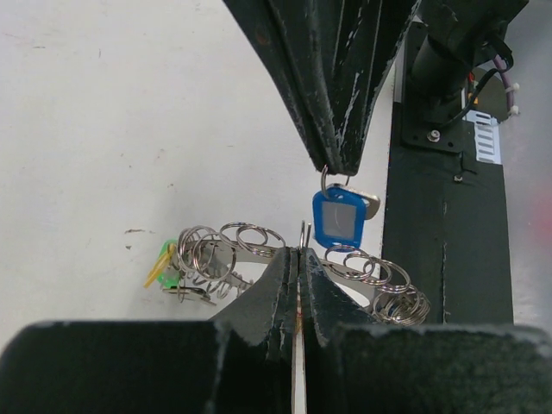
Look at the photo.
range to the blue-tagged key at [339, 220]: 15.8 cm
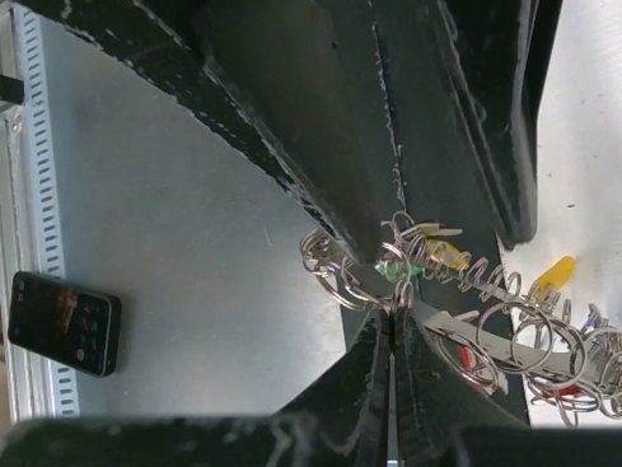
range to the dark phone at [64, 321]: 59.0 cm
